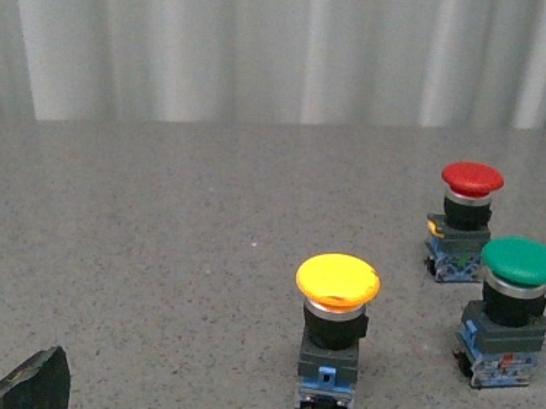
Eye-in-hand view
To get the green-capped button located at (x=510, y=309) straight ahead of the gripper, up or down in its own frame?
down
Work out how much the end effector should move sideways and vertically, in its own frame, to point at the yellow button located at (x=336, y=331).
right by 1.3 in and down by 4.0 in
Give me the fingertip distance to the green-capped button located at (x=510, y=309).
8.7 in
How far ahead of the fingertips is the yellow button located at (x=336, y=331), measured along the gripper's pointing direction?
5.1 in
